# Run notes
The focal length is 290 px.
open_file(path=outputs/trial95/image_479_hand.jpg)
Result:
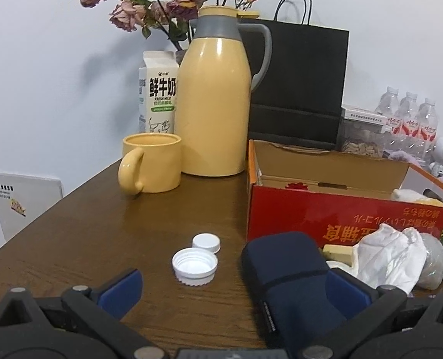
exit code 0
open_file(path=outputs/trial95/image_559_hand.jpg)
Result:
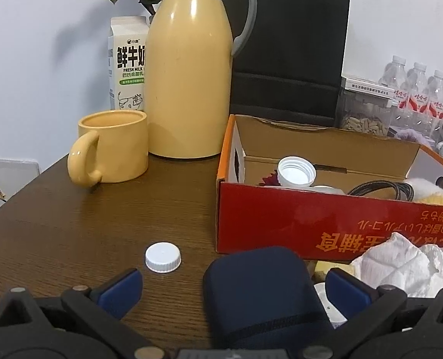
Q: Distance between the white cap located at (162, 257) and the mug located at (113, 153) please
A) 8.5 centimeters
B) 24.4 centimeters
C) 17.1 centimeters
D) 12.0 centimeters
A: C
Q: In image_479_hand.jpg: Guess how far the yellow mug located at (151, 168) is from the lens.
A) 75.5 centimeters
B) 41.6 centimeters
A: B
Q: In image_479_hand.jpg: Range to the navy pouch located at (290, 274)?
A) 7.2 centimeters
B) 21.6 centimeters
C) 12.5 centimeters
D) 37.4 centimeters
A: B
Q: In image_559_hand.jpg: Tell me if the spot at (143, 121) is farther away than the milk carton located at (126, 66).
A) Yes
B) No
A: B
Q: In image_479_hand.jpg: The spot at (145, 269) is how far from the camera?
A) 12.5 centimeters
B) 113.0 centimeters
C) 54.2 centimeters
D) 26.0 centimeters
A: D
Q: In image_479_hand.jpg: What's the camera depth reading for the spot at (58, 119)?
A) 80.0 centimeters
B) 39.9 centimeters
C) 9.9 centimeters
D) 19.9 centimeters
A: A
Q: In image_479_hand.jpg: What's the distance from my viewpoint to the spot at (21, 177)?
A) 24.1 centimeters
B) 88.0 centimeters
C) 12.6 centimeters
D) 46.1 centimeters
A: B
